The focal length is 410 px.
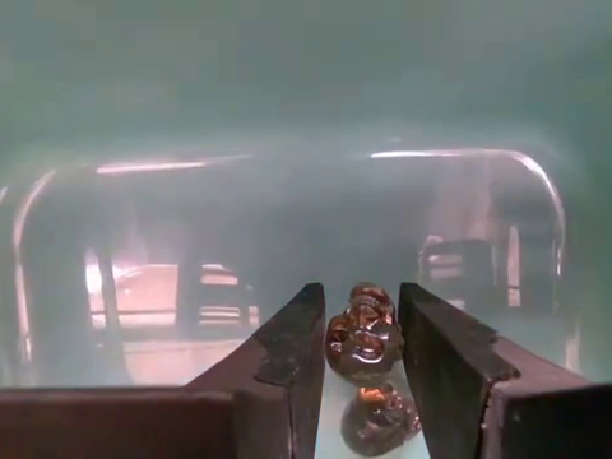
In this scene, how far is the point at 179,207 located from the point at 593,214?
0.429ft

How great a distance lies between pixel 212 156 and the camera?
128mm

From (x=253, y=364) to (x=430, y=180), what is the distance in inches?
3.37

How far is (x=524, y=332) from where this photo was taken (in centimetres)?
12.9

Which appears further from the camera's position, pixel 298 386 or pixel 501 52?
pixel 501 52

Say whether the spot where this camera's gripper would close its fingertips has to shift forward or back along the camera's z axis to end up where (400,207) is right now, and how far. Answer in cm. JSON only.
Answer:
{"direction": "forward", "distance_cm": 1.8}

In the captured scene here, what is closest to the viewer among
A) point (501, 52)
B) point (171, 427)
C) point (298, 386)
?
point (171, 427)

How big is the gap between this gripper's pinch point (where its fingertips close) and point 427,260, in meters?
0.030

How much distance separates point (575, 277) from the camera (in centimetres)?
12.7

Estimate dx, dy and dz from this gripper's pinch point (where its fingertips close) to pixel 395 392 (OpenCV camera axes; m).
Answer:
(0.008, 0.026, 0.003)

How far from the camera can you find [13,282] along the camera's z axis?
134 millimetres

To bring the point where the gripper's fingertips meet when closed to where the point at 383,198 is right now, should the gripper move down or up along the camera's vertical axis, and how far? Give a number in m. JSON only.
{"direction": "up", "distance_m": 0.028}

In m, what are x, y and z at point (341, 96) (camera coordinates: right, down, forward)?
(0.011, -0.041, 0.125)

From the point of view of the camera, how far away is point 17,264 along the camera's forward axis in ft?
0.438

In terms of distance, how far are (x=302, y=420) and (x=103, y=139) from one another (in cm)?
10.5

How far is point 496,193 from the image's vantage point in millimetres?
126

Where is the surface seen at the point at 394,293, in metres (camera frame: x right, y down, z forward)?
(0.028, 0.020, 0.128)

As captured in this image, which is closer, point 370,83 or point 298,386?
point 298,386

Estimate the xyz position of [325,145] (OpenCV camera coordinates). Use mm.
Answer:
(6, -26, 127)

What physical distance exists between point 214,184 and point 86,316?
59 mm

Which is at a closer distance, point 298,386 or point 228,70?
point 298,386

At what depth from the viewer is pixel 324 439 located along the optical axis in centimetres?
12.7

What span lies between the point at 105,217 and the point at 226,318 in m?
0.049

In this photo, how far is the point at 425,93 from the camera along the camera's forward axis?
4.90 inches

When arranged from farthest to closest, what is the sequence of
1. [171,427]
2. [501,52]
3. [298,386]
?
[501,52]
[298,386]
[171,427]

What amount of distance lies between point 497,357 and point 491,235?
7.1 centimetres

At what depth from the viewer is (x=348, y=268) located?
0.129 metres
